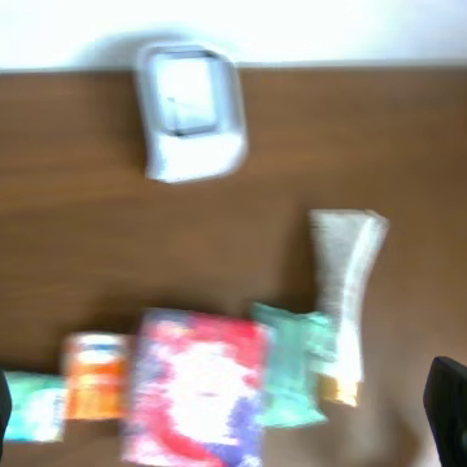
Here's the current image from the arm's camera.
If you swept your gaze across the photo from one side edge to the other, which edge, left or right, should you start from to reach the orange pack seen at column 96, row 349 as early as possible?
Left
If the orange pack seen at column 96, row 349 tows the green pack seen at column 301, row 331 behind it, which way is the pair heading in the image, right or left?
Left
